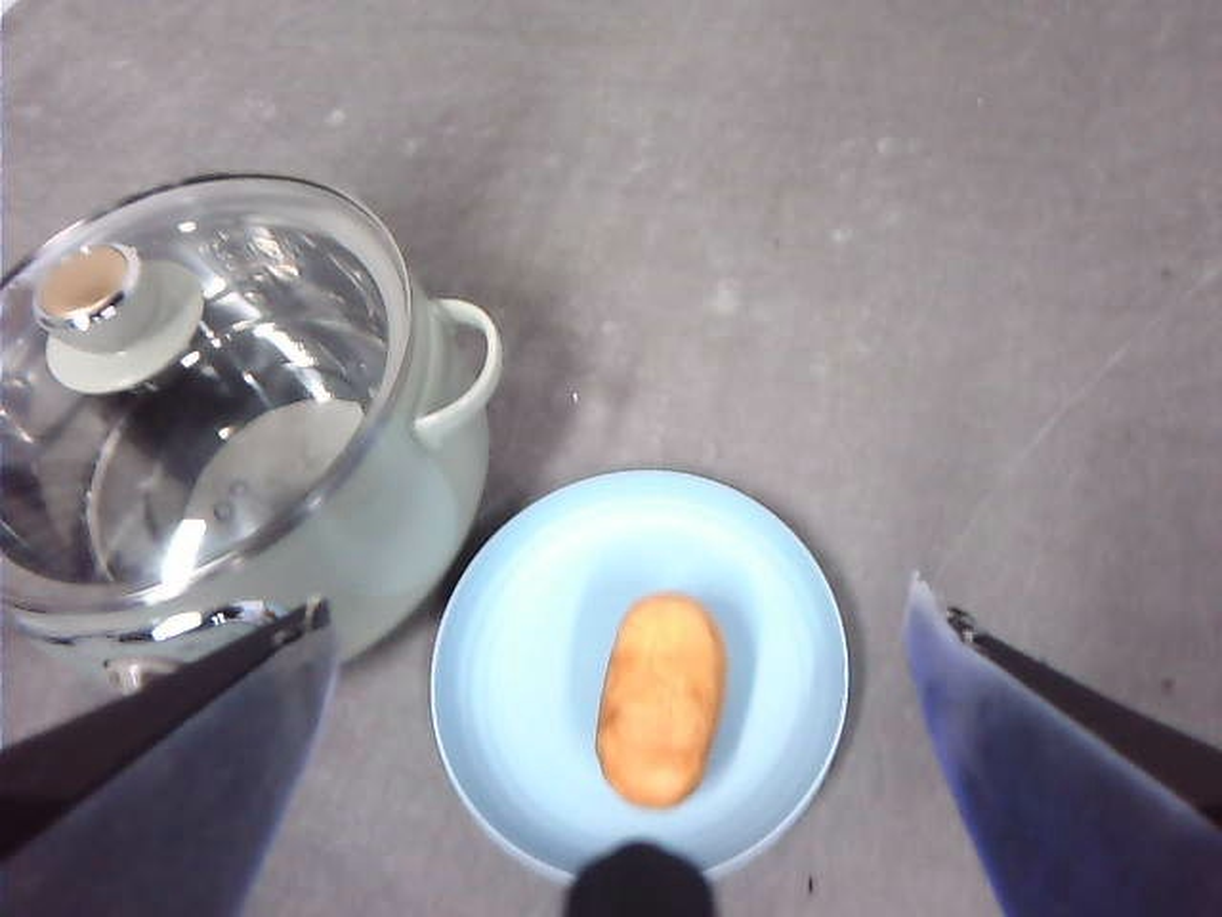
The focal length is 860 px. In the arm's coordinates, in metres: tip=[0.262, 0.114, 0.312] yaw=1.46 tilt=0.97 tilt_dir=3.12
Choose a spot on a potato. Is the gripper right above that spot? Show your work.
Potato: at (661, 696)
Going straight down, the gripper lands at: (702, 893)
Error right in the picture ~ -0.013 m
Error up in the picture ~ 0.068 m
Picture right, in the arm's axes = (cos(yaw), sin(yaw)) = (cos(1.46), sin(1.46)) = (0.111, 0.994)
Picture up, in the arm's axes = (-sin(yaw), cos(yaw)) = (-0.994, 0.111)
Move = error right * picture right + error up * picture up = -0.013 * (0.111, 0.994) + 0.068 * (-0.994, 0.111) = (-0.069, -0.005) m
Goal = tip + move = (0.262, 0.114) + (-0.069, -0.005) = (0.193, 0.109) m
Distance to move = sqrt((-0.069)**2 + (-0.005)**2) = 0.069 m
Lined up (within 0.02 m)? 0.069 >= 0.02, so no
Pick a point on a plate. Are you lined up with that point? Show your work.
Plate: at (516, 650)
Going straight down, the gripper lands at: (702, 893)
Error right in the picture ~ -0.091 m
Error up in the picture ~ 0.111 m
Picture right, in the arm's axes = (cos(yaw), sin(yaw)) = (cos(1.46), sin(1.46)) = (0.111, 0.994)
Picture up, in the arm's axes = (-sin(yaw), cos(yaw)) = (-0.994, 0.111)
Move = error right * picture right + error up * picture up = -0.091 * (0.111, 0.994) + 0.111 * (-0.994, 0.111) = (-0.120, -0.078) m
Goal = tip + move = (0.262, 0.114) + (-0.120, -0.078) = (0.142, 0.036) m
Distance to move = sqrt((-0.120)**2 + (-0.078)**2) = 0.143 m
Lined up (within 0.02 m)? 0.143 >= 0.02, so no
